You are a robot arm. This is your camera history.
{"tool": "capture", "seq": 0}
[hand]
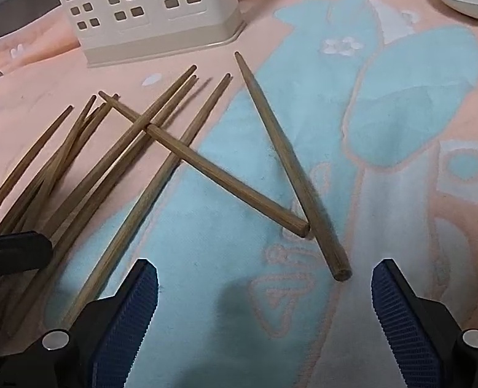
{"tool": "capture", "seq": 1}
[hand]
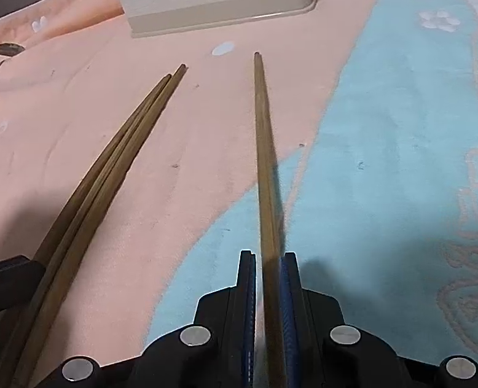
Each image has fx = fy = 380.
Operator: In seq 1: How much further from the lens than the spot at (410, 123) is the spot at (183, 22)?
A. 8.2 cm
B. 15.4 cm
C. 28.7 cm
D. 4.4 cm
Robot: B. 15.4 cm
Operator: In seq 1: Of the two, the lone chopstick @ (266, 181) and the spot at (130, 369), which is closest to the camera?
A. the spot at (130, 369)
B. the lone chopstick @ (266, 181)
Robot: A. the spot at (130, 369)
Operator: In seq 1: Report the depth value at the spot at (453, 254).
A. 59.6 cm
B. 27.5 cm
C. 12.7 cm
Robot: C. 12.7 cm
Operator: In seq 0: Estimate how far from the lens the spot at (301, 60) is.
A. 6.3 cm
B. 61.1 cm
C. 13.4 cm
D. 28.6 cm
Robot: D. 28.6 cm
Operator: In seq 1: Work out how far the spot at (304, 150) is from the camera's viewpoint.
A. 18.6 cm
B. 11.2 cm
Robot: A. 18.6 cm
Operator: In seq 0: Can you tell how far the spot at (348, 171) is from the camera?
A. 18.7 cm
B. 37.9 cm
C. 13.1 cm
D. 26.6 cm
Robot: A. 18.7 cm
